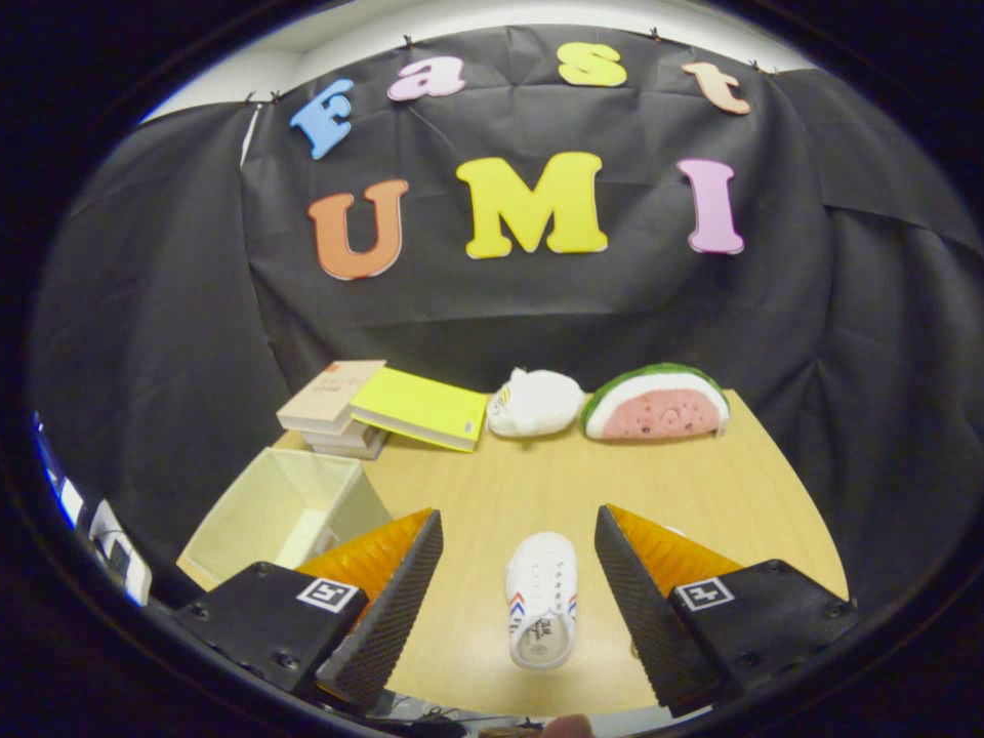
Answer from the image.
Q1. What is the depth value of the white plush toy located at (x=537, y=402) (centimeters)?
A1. Its depth is about 61.2 cm.

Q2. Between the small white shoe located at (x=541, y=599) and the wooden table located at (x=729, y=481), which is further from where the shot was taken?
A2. The wooden table sits farther back.

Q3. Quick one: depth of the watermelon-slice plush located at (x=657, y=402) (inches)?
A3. Maybe 22.4 in.

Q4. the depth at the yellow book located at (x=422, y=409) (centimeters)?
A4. Depth: 63.9 cm.

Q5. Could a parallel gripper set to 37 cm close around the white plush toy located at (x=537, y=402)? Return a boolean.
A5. true

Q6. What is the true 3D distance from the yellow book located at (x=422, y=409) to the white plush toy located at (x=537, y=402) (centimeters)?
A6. approx 23.0 cm

